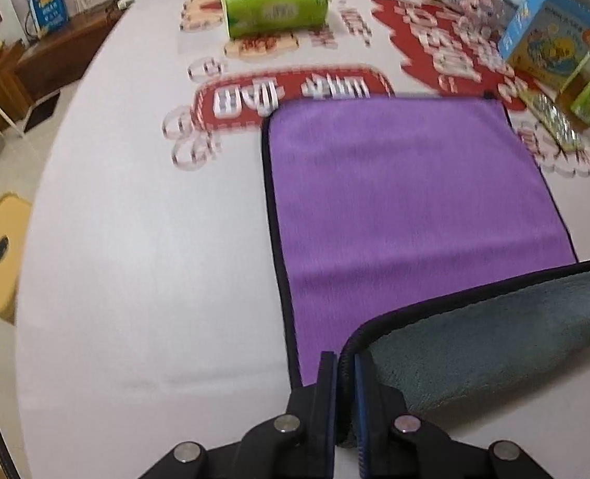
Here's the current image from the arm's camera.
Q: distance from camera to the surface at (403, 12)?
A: 0.429 meters
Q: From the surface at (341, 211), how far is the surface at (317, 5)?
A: 0.309 meters
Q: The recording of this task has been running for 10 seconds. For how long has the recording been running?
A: 10 seconds.
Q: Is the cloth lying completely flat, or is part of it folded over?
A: Part of the cloth is folded over at the end nearest the gripper.
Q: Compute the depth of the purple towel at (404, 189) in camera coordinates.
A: 0.257 meters
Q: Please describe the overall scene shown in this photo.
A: A purple cloth with a black border lies on a white surface decorated with red printed designs, and one end is turned over to show a greyish underside. Dark gripper fingers reach in from the bottom edge and meet the cloth at its near corner. Several colourful items sit along the top edge of the view.
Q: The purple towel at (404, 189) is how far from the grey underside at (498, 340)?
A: 0.158 meters
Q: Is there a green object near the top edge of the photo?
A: Yes, a green object is visible near the top edge.
